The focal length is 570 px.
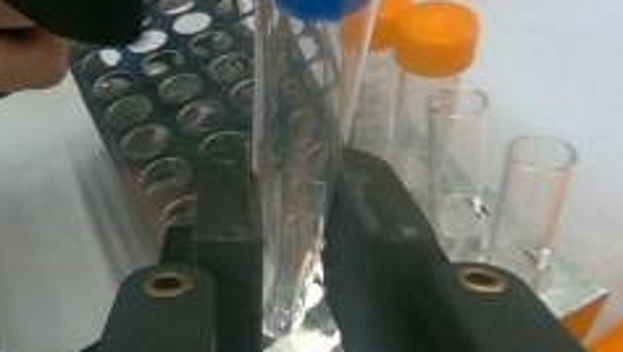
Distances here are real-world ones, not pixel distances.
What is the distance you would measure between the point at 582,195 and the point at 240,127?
0.533 ft

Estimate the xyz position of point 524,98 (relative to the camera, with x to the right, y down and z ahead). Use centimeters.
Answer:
(11.3, -4.1, 32.4)

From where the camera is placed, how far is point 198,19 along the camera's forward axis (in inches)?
10.77

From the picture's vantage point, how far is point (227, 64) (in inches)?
9.61

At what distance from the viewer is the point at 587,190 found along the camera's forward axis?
275mm

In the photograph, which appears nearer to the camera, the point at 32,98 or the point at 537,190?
the point at 537,190

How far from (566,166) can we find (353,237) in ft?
0.246

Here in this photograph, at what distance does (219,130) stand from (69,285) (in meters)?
0.114

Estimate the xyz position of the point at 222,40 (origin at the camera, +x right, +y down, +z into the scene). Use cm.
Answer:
(-4.1, -6.1, 25.8)

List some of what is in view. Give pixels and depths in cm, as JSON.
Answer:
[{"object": "metal rack", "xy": [138, 98], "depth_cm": 23.3}]

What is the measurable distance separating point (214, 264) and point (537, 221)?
9.9 centimetres

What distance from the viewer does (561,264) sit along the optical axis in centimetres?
16.3

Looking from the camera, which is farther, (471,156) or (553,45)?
(553,45)

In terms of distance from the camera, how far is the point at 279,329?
14.6 cm

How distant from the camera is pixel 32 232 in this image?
0.283 metres

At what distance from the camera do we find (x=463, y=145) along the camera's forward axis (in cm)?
15.5

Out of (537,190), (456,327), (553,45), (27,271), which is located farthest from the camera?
(553,45)

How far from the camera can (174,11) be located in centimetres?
28.2
